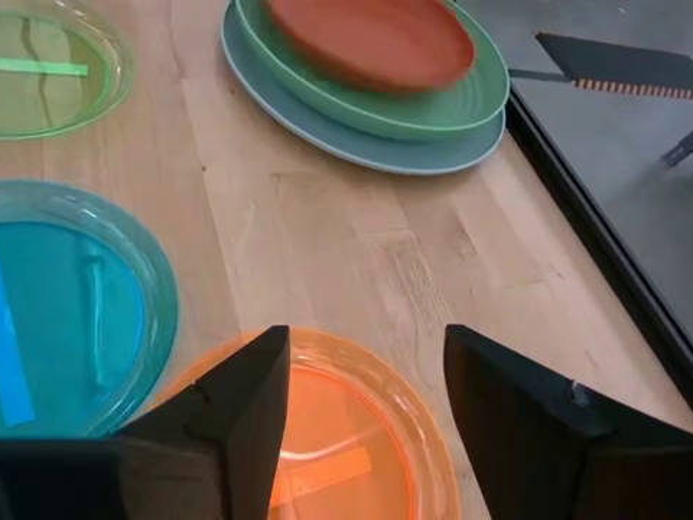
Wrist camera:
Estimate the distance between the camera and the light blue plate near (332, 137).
34.2 cm
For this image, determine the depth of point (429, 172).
36.2 cm
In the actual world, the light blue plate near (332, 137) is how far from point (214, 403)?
29.6 cm
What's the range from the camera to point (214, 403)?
6.6 cm
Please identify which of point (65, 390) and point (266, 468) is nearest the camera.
point (266, 468)
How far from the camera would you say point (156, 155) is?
30.2 cm
